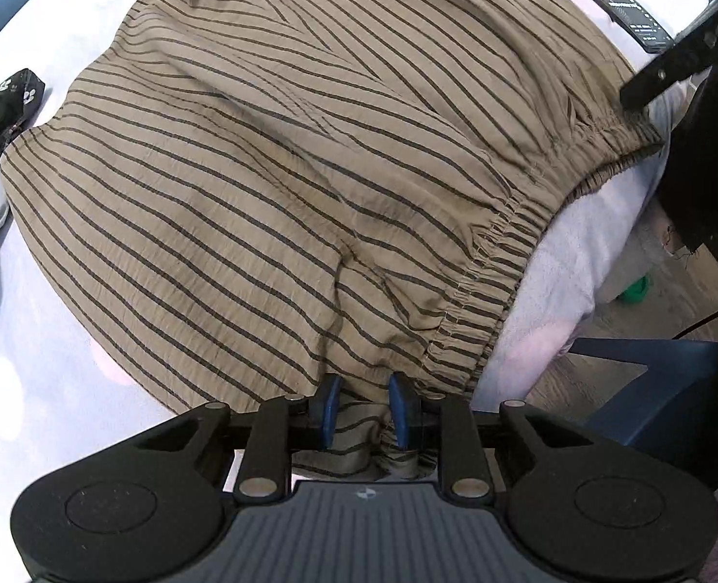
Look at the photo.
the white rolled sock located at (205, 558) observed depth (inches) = White rolled sock not visible.
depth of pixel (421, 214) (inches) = 5.7
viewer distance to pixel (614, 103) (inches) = 5.8
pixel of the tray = Not in the image.
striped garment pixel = (285, 176)
